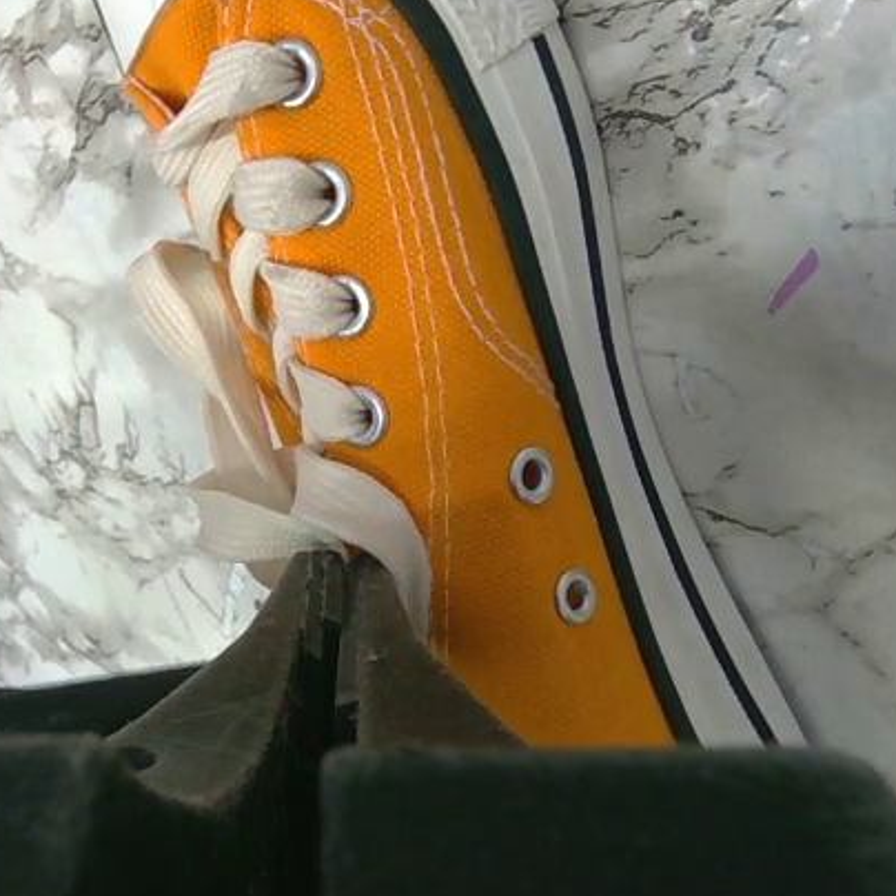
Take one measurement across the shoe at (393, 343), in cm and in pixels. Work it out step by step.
Real span: about 7.3 cm
Edges: (210, 405), (615, 269)
Span in pixels = sqrt((615 - 210)^2 + (405 - 269)^2) = 427 px
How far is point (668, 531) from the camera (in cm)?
16.6
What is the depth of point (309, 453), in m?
0.151
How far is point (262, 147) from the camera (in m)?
0.143
